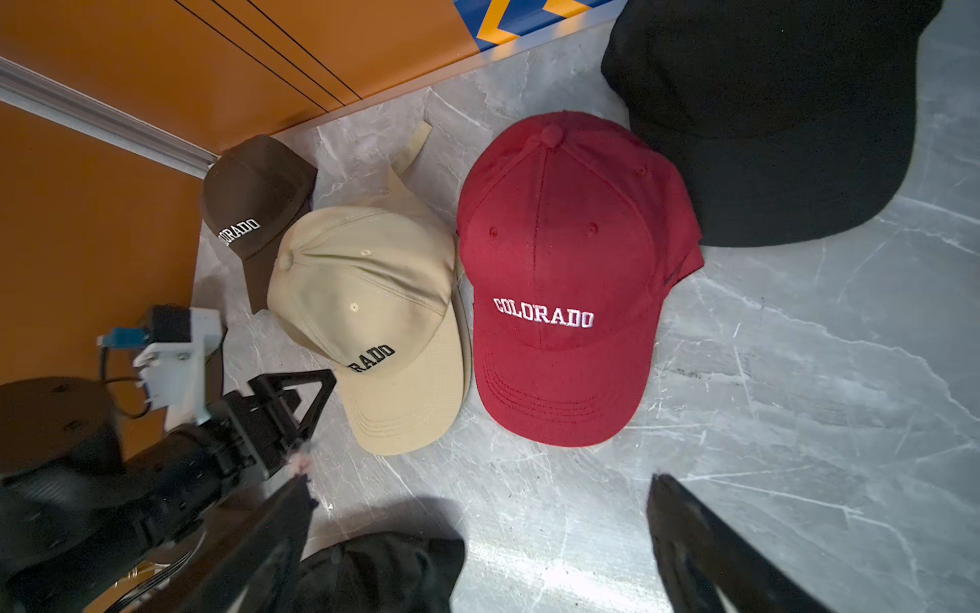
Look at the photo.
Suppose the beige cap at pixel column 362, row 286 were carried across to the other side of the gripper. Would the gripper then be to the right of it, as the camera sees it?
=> No.
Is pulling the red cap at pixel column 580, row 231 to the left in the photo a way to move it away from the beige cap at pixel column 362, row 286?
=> No.
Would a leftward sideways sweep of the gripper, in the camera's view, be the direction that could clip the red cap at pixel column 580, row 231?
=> No.
